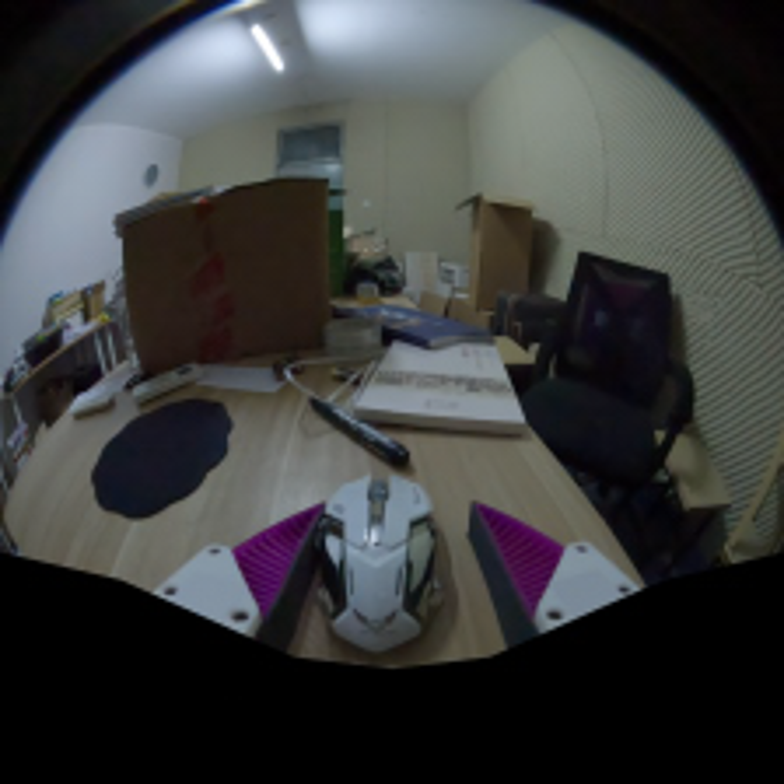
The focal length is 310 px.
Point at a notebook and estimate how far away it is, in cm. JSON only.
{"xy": [467, 386], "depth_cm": 35.7}
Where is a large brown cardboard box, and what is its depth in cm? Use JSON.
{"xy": [236, 274], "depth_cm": 44.4}
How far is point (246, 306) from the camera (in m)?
0.473
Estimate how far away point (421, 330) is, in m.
0.528
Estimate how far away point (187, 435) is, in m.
0.288
